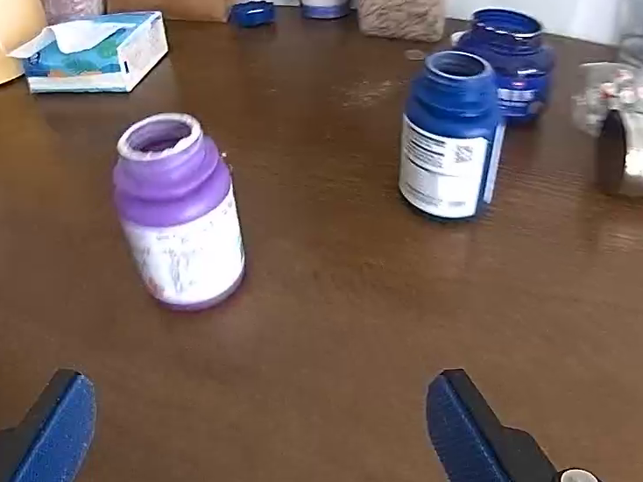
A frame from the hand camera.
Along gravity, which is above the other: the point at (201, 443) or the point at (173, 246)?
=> the point at (173, 246)
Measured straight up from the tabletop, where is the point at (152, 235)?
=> 6.0cm
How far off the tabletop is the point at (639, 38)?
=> 6.1cm
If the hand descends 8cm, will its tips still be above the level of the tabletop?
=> yes
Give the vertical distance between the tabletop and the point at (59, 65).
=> 3.9cm
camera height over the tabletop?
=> 23.5cm
